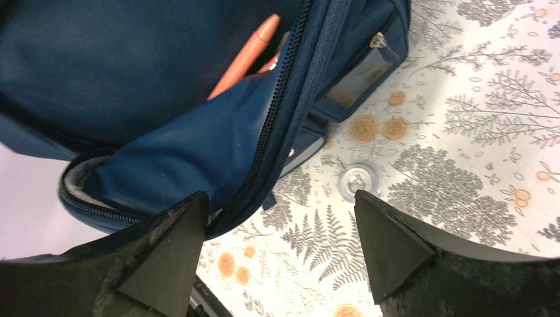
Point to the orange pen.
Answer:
(247, 56)

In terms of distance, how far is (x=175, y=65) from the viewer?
198mm

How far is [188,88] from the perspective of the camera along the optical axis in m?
0.207

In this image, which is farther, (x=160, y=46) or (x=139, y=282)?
(x=160, y=46)

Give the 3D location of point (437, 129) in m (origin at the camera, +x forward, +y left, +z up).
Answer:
(0.323, -0.176, 0.037)

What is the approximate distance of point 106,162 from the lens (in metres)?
0.184

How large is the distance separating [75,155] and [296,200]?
0.277m

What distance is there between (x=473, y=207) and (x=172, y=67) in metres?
0.307

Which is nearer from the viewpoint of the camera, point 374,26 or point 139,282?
point 139,282

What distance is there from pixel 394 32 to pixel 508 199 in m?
0.200

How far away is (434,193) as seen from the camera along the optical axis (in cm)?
31.2

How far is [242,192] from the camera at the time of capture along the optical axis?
14.4cm

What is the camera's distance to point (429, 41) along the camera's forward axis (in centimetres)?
34.8

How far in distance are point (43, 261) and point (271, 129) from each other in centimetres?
9.5

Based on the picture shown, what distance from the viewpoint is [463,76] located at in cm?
31.8

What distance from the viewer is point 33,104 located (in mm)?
188

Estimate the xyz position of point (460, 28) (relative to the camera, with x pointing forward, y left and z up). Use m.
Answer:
(0.330, -0.208, 0.156)
